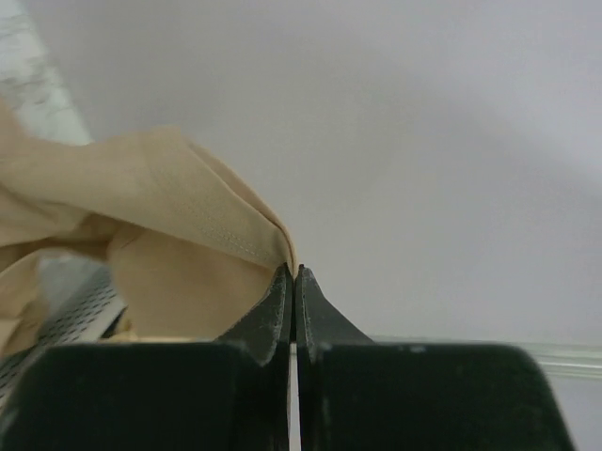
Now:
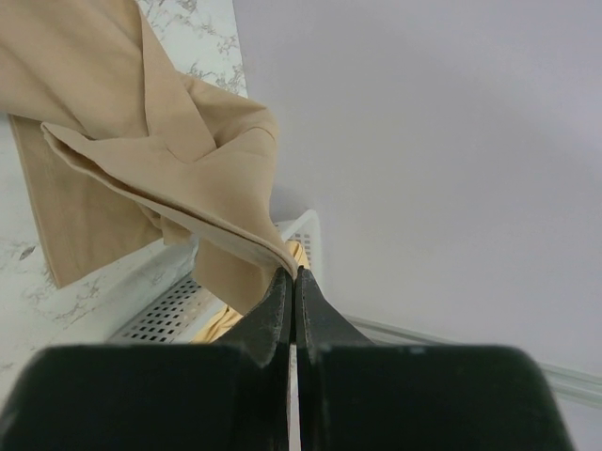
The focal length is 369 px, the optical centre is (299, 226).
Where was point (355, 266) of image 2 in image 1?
hidden
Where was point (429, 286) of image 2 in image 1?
[329, 285]
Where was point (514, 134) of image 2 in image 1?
[378, 99]
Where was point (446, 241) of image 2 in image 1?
[334, 235]
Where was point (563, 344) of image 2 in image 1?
[475, 316]
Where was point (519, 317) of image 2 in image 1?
[428, 298]
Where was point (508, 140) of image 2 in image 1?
[372, 107]
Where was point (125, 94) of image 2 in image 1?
out of view
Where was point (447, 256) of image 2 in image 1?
[339, 251]
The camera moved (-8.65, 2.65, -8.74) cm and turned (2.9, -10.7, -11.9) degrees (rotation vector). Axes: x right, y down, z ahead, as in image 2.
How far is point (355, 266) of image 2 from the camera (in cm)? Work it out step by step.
In image 1: hidden, so can't triangulate
Depth: about 58.8 cm
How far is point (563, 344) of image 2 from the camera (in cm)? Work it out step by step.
In image 1: (475, 316)
Lens distortion: small
With the camera's turn undone = (475, 316) rotated by (-2.9, 10.7, 11.9) degrees = (544, 394)
Disparity in y = 394 - 344 = 50 px
Pixels from centre = 394 - 226 = 168 px
Depth = (focal length * move down - pixels from centre * move ahead) / disparity = (369 * 2.65 - 168 * (-8.74)) / 50 = (977.85 - (-1468.32)) / 50 = 2446.17 / 50 = 48.9 cm
